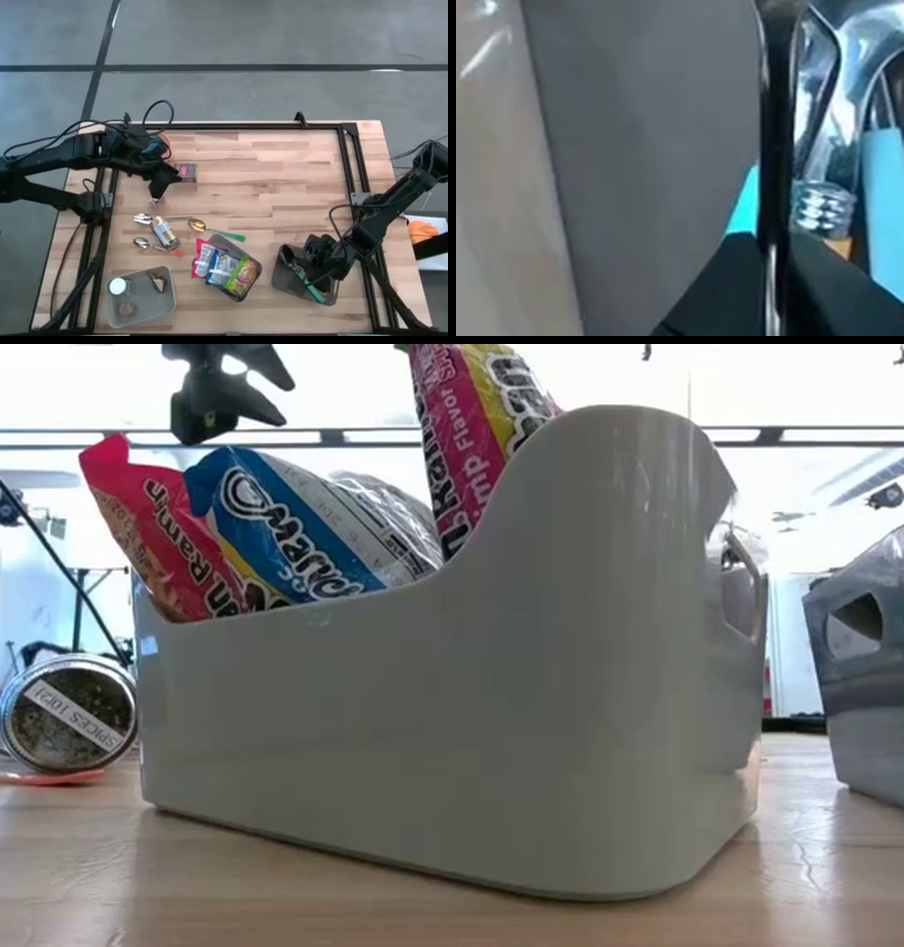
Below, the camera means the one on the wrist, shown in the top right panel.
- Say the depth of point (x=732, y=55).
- Maybe 158 mm.
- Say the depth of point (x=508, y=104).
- Maybe 192 mm.
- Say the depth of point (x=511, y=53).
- Maybe 190 mm.
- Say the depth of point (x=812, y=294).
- Maybe 87 mm.
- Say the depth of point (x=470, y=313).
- Maybe 206 mm.
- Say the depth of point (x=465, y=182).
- Maybe 203 mm.
